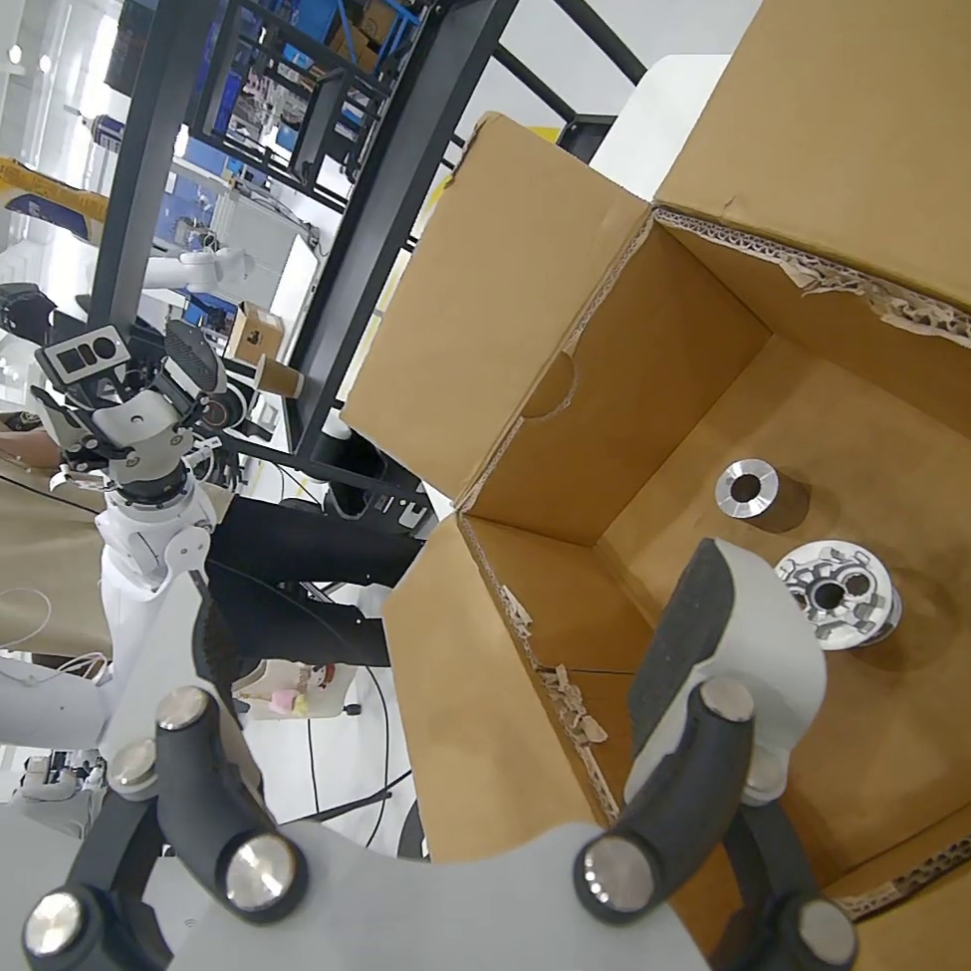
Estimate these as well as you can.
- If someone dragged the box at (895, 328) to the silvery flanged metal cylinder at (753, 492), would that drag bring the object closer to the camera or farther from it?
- farther
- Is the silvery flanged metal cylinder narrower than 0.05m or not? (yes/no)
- yes
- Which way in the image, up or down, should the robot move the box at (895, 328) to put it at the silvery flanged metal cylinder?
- down
